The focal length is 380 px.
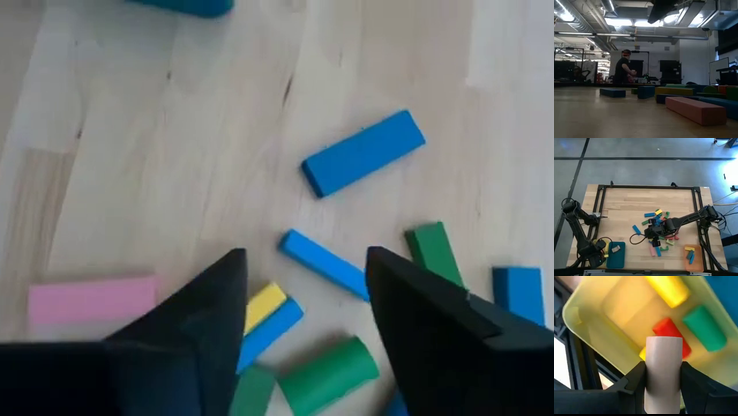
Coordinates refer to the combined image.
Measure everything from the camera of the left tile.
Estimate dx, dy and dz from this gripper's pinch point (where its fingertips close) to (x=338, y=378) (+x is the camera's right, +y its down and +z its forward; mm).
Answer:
(30, 88, 126)

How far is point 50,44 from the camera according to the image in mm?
264

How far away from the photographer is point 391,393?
0.27 metres

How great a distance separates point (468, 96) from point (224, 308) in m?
0.31

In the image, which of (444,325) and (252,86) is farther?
(252,86)

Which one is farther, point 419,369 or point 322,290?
point 322,290

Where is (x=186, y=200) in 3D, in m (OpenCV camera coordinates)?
(-0.064, -0.005, 0.263)

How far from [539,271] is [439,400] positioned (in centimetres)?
26.6

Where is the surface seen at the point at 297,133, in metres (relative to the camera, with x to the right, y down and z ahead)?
(0.015, -0.056, 0.283)

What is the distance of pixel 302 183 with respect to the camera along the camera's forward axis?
27.7cm

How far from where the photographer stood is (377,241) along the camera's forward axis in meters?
0.28

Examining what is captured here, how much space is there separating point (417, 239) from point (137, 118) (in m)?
0.22

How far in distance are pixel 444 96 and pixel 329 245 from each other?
0.516 ft

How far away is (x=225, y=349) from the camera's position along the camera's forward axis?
78 millimetres

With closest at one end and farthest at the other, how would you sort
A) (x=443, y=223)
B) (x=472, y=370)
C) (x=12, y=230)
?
(x=472, y=370) → (x=12, y=230) → (x=443, y=223)

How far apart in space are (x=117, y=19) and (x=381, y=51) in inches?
8.06

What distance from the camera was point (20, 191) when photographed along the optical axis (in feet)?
0.81

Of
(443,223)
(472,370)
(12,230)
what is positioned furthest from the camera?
(443,223)

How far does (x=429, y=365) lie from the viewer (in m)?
0.07

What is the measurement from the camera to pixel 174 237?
25.8cm

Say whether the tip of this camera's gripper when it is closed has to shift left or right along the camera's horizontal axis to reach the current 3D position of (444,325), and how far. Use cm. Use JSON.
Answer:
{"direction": "right", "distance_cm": 2.2}

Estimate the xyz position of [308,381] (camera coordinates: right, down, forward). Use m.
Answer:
(0.020, 0.109, 0.235)

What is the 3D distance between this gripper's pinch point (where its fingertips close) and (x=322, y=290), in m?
0.17

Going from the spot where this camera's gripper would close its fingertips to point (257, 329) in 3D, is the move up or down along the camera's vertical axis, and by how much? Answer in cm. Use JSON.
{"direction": "down", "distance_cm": 5.8}

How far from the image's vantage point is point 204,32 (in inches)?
11.14

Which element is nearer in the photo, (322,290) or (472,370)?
(472,370)

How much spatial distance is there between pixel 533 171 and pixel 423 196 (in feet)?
0.33
